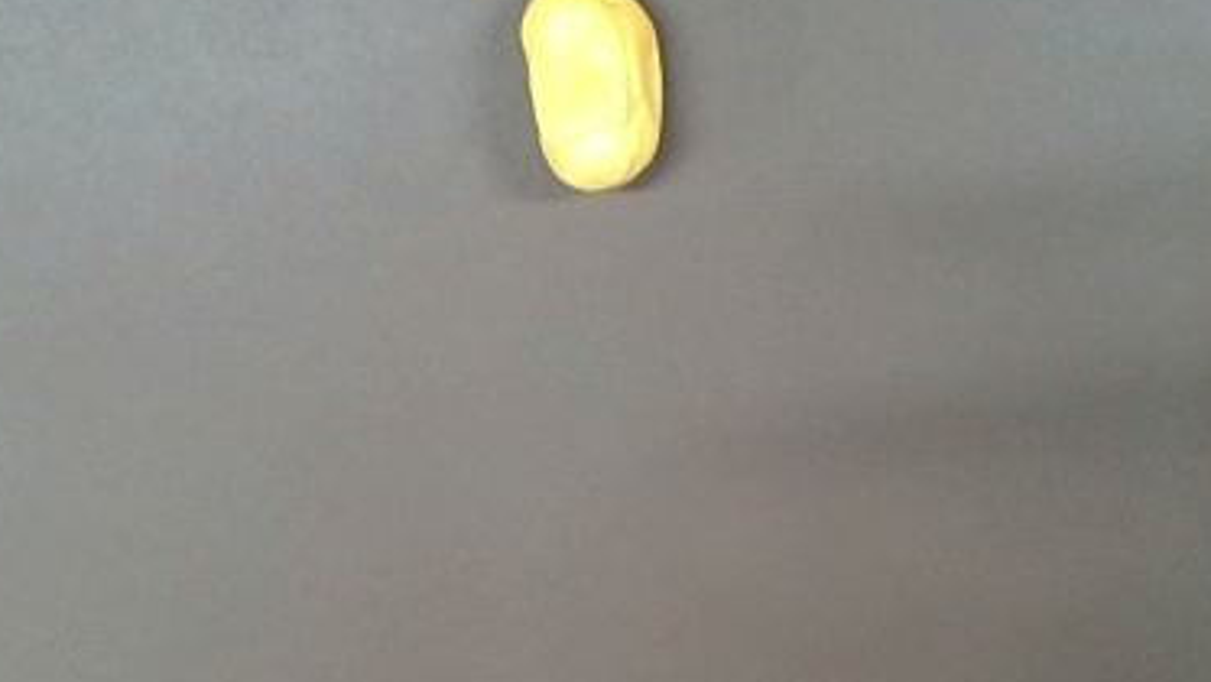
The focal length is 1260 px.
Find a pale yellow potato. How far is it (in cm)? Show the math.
Pixel: (592, 47)
Edge pixels: (530, 91), (661, 68)
Apparent span = √((661 − 530)² + (91 − 68)²) = 133 px
Actual span ≈ 5.6 cm
Distance from the camera = focal length × actual span / apparent span = 1260 × 5.6 / 133 = 53.1 cm
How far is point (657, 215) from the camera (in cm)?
59.2
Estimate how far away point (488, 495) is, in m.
0.632
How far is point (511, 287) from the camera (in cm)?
60.4
